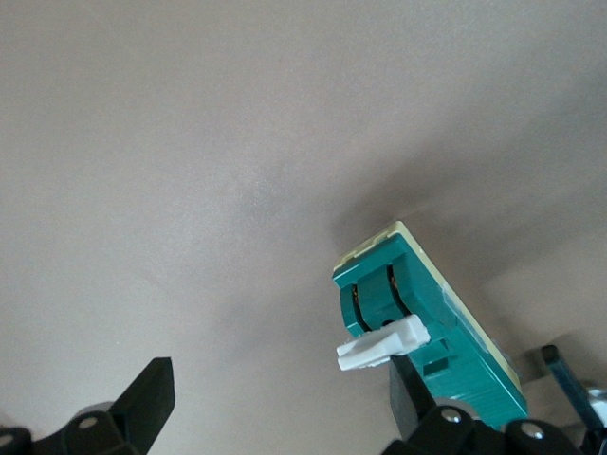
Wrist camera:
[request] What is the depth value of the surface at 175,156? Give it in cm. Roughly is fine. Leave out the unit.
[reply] 23
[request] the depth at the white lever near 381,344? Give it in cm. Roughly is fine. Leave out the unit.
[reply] 15
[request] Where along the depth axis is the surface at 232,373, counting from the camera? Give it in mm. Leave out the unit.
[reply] 284
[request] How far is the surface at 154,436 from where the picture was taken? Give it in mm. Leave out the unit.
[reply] 130
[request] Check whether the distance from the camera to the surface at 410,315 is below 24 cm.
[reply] yes
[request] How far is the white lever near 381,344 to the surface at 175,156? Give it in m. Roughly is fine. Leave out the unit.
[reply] 0.16
